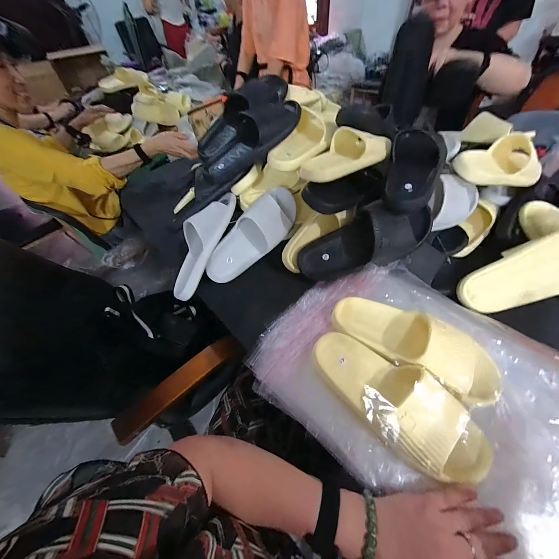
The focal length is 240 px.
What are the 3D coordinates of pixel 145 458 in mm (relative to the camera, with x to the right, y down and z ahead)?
(-141, 188, 249)

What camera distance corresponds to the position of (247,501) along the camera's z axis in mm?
275

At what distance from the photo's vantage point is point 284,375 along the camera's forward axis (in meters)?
0.406

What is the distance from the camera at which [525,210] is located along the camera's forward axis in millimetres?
551

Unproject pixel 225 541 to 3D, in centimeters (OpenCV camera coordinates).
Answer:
(-5.1, 24.9, 22.5)

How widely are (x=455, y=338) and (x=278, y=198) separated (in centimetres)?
43.4

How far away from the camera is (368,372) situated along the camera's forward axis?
0.382m

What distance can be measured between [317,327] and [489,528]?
0.313 meters

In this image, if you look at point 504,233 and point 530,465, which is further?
point 504,233

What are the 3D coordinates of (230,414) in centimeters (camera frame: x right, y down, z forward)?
(-11.2, 30.9, 54.6)

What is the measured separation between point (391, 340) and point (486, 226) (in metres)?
0.439

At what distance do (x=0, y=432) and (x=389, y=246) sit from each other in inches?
66.43

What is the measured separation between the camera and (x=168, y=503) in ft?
0.693

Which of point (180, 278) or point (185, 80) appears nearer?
point (180, 278)

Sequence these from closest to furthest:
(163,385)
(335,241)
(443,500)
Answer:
(443,500)
(335,241)
(163,385)

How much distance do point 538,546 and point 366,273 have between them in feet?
1.674

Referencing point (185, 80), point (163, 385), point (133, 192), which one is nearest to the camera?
point (163, 385)

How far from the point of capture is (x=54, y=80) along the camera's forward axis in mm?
1678

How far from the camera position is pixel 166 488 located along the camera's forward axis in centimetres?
22.1

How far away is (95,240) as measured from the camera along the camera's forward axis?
104.2cm

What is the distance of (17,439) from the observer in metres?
1.085

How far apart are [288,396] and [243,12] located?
1833 millimetres

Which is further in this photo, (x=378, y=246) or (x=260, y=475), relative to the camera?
(x=378, y=246)
